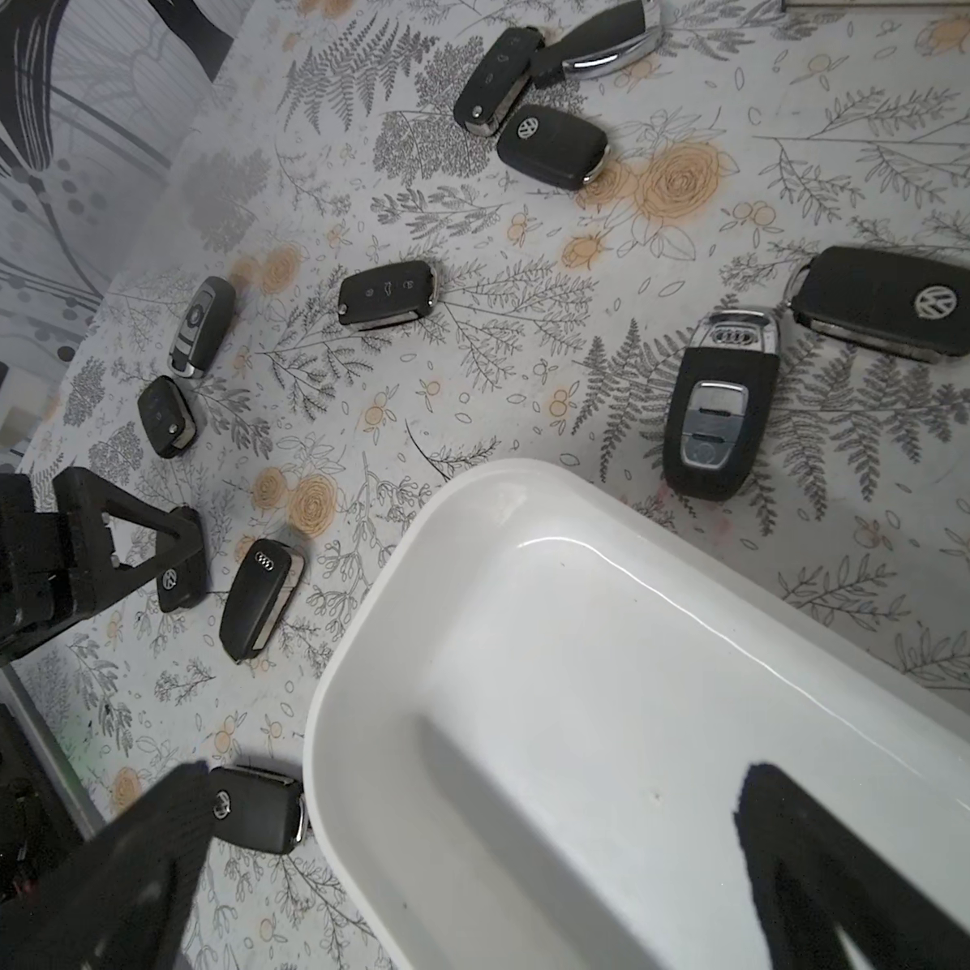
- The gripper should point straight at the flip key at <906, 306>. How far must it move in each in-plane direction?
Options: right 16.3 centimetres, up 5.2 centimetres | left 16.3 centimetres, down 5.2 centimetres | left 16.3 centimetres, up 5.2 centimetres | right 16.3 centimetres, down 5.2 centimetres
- right 16.3 centimetres, up 5.2 centimetres
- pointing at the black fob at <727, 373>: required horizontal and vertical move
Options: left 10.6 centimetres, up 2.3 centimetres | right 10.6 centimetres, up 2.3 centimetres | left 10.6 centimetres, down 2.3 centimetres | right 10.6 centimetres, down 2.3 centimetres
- right 10.6 centimetres, up 2.3 centimetres
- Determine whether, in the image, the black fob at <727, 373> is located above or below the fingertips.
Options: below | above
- above
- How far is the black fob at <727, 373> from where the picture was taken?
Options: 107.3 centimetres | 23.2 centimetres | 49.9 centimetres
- 23.2 centimetres
